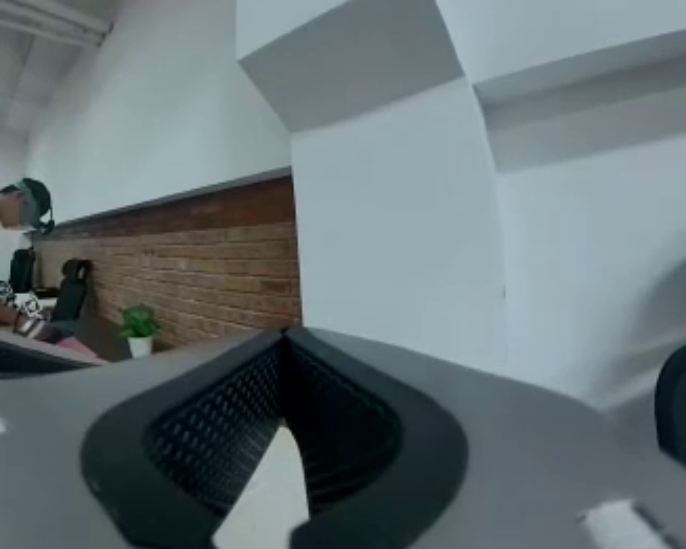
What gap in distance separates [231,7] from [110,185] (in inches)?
46.19

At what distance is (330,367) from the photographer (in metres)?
0.090

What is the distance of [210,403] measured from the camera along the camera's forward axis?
75mm

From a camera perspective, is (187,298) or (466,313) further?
(187,298)

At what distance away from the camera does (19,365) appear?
0.110 metres

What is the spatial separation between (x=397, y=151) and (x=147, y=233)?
1419mm

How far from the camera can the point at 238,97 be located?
821mm

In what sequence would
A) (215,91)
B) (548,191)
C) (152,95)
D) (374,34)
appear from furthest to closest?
(152,95) > (215,91) > (548,191) > (374,34)

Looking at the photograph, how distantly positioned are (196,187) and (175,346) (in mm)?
827

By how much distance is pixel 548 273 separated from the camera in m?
0.634

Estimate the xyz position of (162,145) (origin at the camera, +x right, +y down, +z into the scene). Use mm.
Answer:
(-727, -489, 1060)

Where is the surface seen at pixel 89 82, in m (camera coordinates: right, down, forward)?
(-1.924, -1.342, 1.601)

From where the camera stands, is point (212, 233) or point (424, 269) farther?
point (212, 233)

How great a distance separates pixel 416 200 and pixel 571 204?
0.338 meters

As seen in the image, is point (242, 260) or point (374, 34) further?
point (242, 260)

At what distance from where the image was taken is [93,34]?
141.4cm

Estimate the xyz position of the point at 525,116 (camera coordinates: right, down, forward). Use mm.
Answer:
(406, -310, 587)

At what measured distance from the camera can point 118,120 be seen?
1295mm

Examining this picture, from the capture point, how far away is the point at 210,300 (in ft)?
4.000

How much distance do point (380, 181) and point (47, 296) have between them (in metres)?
3.254

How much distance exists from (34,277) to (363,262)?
5.132 meters

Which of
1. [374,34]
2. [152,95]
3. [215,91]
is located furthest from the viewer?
[152,95]

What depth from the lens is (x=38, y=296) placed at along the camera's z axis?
2204 millimetres
